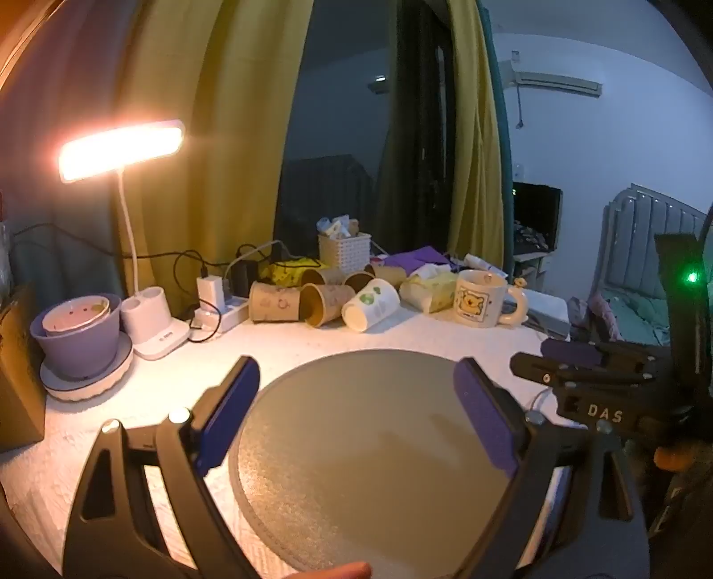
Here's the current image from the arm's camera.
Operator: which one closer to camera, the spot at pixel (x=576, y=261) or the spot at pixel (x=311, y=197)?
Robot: The spot at pixel (x=311, y=197).
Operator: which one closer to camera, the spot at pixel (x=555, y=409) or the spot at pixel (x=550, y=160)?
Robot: The spot at pixel (x=555, y=409).
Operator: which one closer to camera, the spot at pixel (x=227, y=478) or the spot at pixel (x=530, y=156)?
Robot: The spot at pixel (x=227, y=478).
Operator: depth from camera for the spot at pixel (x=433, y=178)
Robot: Approx. 1143mm.
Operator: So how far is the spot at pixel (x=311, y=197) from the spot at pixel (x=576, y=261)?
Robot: Approx. 2057mm.
